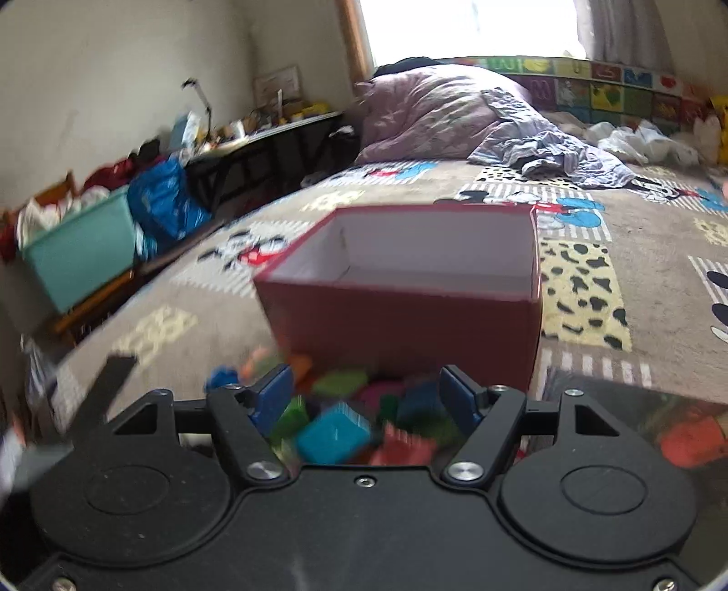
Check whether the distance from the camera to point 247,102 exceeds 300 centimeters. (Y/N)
N
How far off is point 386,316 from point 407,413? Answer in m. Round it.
0.08 meters
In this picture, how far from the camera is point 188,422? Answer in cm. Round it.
8 centimeters
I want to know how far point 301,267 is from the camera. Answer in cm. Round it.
41 centimeters
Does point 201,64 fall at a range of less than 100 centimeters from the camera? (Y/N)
N
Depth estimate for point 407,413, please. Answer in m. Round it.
0.25 meters
